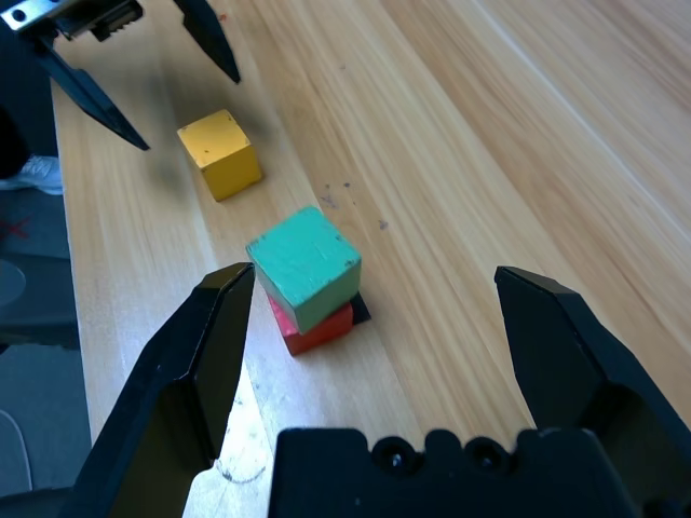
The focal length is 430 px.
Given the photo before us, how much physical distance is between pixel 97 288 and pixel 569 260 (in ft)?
1.027

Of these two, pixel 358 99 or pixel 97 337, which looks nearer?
pixel 97 337

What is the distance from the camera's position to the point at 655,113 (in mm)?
343

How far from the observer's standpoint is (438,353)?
25.4 centimetres

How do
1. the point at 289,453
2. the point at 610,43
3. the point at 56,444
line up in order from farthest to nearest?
the point at 56,444
the point at 610,43
the point at 289,453

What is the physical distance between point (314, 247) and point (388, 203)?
4.67 inches

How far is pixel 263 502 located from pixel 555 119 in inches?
13.65

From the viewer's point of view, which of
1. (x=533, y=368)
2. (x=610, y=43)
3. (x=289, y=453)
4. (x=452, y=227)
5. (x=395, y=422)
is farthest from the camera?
(x=610, y=43)

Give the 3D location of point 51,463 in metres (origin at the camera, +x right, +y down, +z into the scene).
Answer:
(-0.645, 0.460, 0.943)

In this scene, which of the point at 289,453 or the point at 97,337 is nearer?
the point at 289,453

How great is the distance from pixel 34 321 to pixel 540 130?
1.677 feet

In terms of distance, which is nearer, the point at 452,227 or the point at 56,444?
the point at 452,227

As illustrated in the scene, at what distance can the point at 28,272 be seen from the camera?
44.9 centimetres

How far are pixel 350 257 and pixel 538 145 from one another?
8.55 inches

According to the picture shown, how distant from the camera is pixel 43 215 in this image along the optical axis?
1265 millimetres

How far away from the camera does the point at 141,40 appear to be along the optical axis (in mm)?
409

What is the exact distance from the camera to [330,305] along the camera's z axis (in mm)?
219

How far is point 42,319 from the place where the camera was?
435mm

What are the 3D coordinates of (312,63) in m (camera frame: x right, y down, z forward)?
(-0.025, -0.178, 0.389)

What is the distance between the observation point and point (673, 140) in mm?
328

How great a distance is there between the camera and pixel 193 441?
0.087 metres

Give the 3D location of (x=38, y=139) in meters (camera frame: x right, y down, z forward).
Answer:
(-0.979, -0.384, 1.370)

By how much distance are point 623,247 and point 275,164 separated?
9.96 inches
